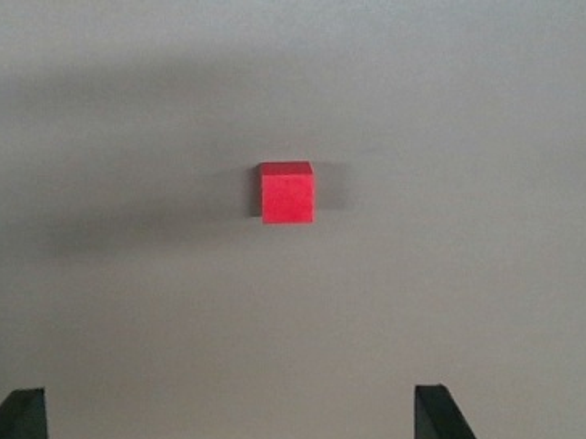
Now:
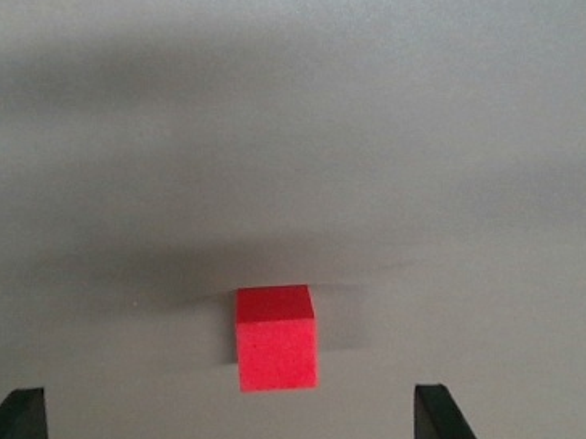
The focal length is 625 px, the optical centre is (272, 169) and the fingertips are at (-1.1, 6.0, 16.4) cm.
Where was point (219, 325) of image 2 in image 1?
[245, 187]
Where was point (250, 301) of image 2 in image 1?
[268, 167]
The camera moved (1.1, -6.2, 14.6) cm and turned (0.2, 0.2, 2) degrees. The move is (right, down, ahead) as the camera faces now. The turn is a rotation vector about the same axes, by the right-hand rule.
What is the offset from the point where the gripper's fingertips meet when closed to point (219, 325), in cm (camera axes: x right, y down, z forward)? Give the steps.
Same point in image 1: (245, 187)
Lens distortion: small
With the camera's turn undone = (245, 187) rotated by (-0.2, -0.2, -2) degrees = (243, 190)
Disparity in y = 190 − 325 = -135 px
Pixels from centre = 190 − 169 = 21 px
Depth = (focal length × move down − pixels from centre × move ahead) / disparity = (625 × (-6.2) − 21 × 14.6) / (-135) = (-3875 − 306.6) / (-135) = -4181.6 / (-135) = 31.0 cm
Right of the camera = (x − centre x) × depth / focal length = (219 − 272) × 31.0 / 625 = -2.6 cm
Down from the camera = (y − centre y) × depth / focal length = (325 − 169) × 31.0 / 625 = 7.7 cm
From the fingertips = (right, down, depth) − fingertips = (-2.6, 7.7, 31.0) − (-1.1, 6.0, 16.4) = (-1.5, 1.7, 14.6) cm
If I closed now, would that point be between the fingertips? no
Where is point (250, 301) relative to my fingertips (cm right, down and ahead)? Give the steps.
Same point in image 1: (268, 167)
Lens distortion: small
With the camera's turn undone = (268, 167) rotated by (-0.2, -0.2, -2) degrees = (266, 169)
Disparity in y = 169 − 301 = -132 px
Pixels from centre = 169 − 169 = 0 px
Depth = (focal length × move down − pixels from centre × move ahead) / disparity = (625 × (-6.2) − 0 × 14.6) / (-132) = (-3875 − 0) / (-132) = -3875 / (-132) = 29.4 cm
Right of the camera = (x − centre x) × depth / focal length = (250 − 272) × 29.4 / 625 = -1.0 cm
Down from the camera = (y − centre y) × depth / focal length = (301 − 169) × 29.4 / 625 = 6.2 cm
From the fingertips = (right, down, depth) − fingertips = (-1.0, 6.2, 29.4) − (-1.1, 6.0, 16.4) = (0.1, 0.2, 13.0) cm
If I closed now, would that point be between the fingertips? no
